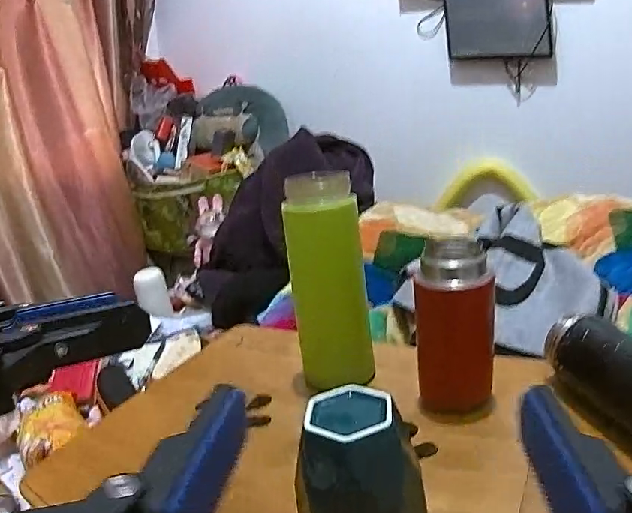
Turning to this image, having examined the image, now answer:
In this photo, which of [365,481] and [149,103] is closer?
[365,481]

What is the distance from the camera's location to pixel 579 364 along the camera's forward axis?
301 millimetres

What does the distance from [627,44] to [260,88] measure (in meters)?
1.55

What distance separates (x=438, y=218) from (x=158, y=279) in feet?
2.35

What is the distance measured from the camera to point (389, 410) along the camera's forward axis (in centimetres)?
21.1

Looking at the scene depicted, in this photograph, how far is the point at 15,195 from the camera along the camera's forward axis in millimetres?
1603

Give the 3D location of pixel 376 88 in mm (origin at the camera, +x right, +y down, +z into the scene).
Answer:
(239, -706, 1851)

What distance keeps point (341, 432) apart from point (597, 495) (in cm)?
14.7

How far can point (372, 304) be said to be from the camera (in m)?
0.80

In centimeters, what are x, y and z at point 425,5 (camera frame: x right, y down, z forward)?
(40.2, -100.6, 161.9)

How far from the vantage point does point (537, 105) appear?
155.8 centimetres

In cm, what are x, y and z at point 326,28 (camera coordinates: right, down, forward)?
(2.2, -98.8, 184.8)

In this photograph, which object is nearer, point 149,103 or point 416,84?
point 416,84

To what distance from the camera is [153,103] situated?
2.15m

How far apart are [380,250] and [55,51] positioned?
1736 mm

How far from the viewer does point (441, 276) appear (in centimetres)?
31.6

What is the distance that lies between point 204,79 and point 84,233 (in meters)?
0.98

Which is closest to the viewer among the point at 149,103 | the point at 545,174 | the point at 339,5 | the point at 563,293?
the point at 563,293

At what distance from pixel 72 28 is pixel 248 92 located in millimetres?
922

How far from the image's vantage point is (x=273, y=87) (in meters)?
2.07

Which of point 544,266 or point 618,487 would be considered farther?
point 544,266

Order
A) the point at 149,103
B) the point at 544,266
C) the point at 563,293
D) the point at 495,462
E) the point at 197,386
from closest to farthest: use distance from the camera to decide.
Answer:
the point at 495,462
the point at 197,386
the point at 563,293
the point at 544,266
the point at 149,103

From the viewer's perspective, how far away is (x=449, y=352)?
323mm
